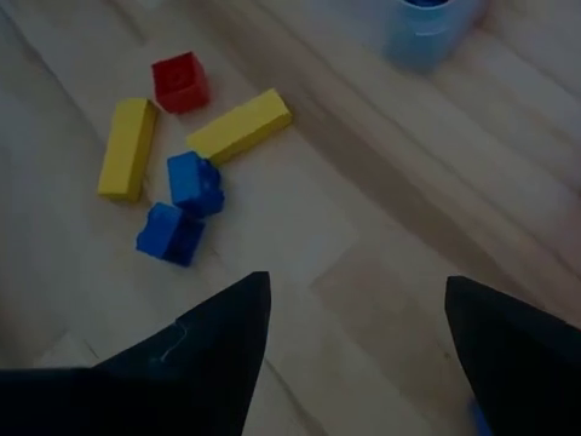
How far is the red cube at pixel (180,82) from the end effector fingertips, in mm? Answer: 234
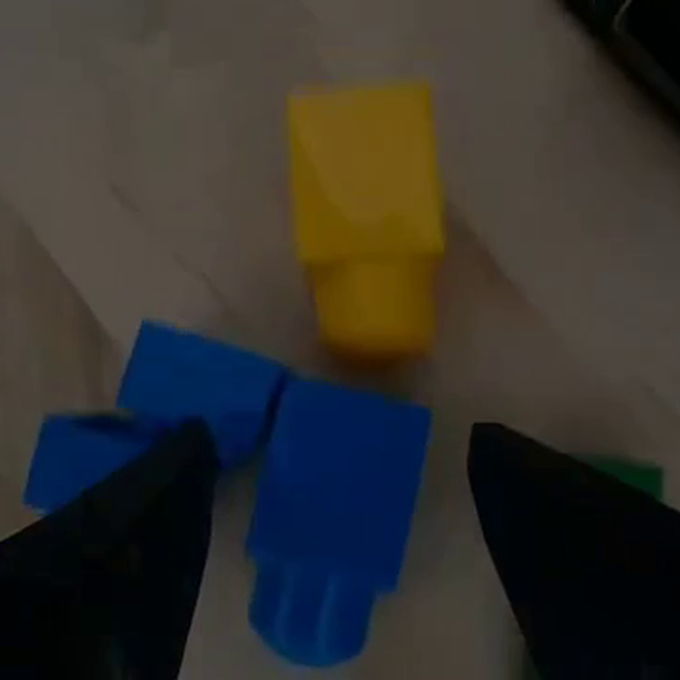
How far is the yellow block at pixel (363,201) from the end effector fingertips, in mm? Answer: 52
